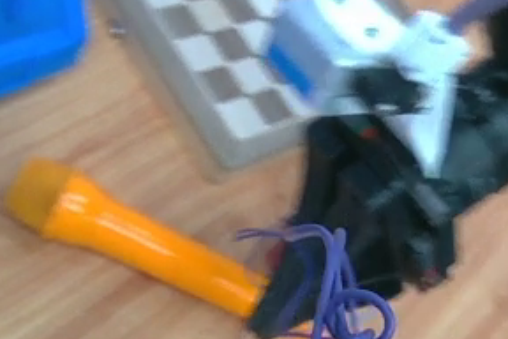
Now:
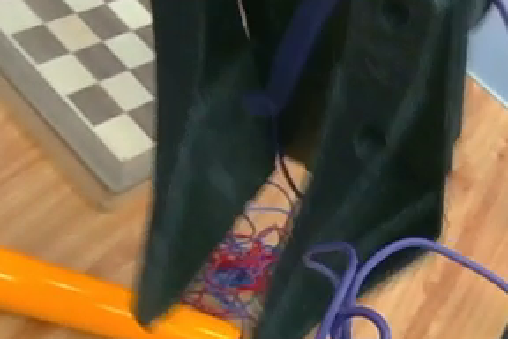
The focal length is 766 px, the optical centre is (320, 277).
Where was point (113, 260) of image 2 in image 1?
[217, 229]
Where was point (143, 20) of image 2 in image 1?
[272, 11]
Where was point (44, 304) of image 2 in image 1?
[153, 262]
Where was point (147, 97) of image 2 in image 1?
[266, 85]
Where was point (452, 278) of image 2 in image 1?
out of view
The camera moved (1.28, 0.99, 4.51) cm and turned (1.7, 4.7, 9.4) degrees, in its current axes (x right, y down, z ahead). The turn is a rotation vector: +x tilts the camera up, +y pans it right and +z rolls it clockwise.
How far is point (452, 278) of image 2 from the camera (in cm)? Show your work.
Same point in image 1: out of view, so can't triangulate
Estimated depth ≈ 65.8 cm
